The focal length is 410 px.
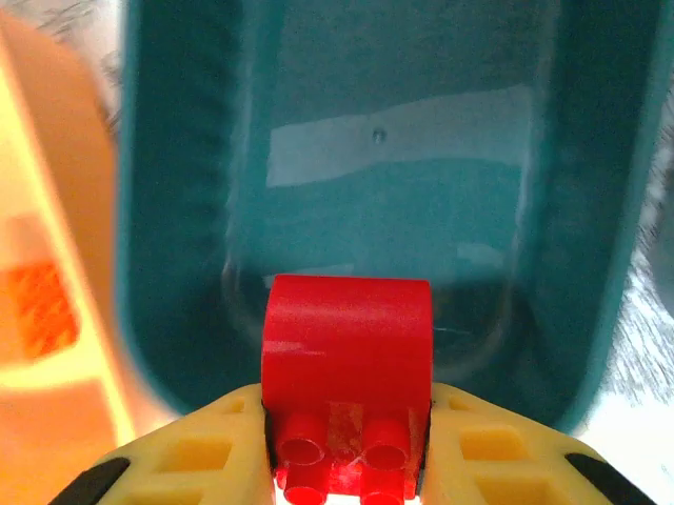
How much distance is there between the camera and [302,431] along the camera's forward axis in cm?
7.2

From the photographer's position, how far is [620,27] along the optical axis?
13.1cm

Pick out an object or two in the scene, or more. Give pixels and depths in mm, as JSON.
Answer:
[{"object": "teal tub", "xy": [390, 137], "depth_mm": 184}, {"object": "red brick", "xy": [345, 346], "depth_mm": 74}]

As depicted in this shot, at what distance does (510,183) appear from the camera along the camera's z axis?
0.578 feet

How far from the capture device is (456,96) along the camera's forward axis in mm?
177

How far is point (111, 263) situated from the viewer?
0.165 m

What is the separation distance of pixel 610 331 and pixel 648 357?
82mm

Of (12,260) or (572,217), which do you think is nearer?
(572,217)

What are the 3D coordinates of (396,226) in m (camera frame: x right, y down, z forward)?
(0.026, -0.012, 0.188)

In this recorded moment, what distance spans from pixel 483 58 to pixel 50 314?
23.7 centimetres

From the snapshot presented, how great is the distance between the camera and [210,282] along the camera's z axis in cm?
18.9

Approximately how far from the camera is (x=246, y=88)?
0.191 meters

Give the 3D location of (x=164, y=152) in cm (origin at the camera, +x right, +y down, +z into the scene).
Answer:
(-6.5, -3.7, 15.1)

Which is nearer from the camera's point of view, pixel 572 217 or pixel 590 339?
pixel 590 339

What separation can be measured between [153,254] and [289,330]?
100mm

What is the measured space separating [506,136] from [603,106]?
42mm

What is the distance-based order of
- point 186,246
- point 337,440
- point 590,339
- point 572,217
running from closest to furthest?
point 337,440 → point 590,339 → point 572,217 → point 186,246

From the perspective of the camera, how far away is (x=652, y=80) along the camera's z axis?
0.375 feet
